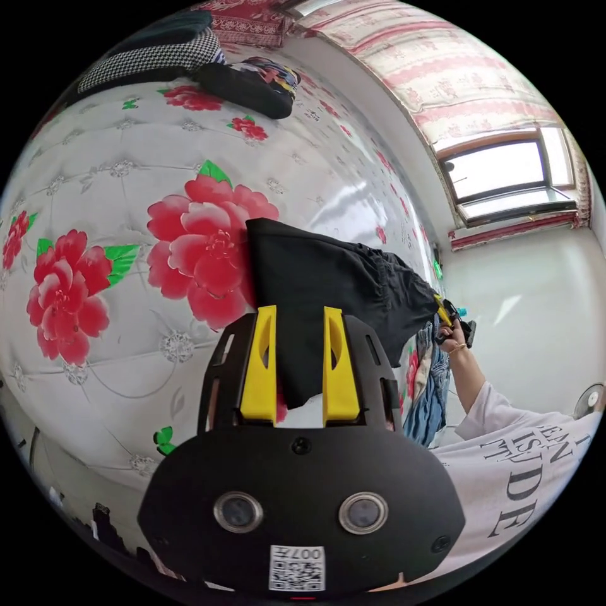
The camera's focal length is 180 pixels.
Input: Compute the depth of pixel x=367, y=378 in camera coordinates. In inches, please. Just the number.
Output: 2.9
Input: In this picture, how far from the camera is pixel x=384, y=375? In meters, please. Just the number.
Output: 0.074
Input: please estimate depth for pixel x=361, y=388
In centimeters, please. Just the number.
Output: 6.9
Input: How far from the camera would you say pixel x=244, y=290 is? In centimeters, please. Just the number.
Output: 18.1
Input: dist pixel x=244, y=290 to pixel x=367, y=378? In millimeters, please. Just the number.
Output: 150
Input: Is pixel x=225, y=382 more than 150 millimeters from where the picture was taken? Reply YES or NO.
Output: NO
